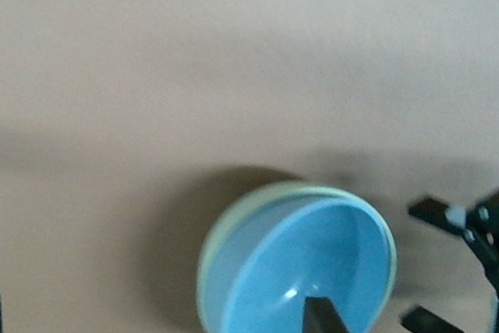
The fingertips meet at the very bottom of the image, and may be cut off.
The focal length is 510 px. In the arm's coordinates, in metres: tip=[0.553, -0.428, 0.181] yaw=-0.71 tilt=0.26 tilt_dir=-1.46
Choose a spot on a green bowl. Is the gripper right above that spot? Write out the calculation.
Green bowl: at (214, 263)
Where the gripper would land: (116, 156)
Error right in the image ≈ 0.053 m
Error up in the image ≈ -0.059 m
Image right, in the arm's axes = (cos(yaw), sin(yaw)) = (cos(-0.71), sin(-0.71)) = (0.758, -0.652)
Image up, in the arm's axes = (-sin(yaw), cos(yaw)) = (0.652, 0.758)
Move = error right * image right + error up * image up = 0.053 * (0.758, -0.652) + (-0.059) * (0.652, 0.758) = (0.002, -0.079) m
Target = tip + move = (0.553, -0.428) + (0.002, -0.079) = (0.555, -0.507) m
Length of the move = sqrt(0.002^2 + (-0.079)^2) = 0.079 m
Lined up (within 0.02 m)? 0.079 >= 0.02, so no
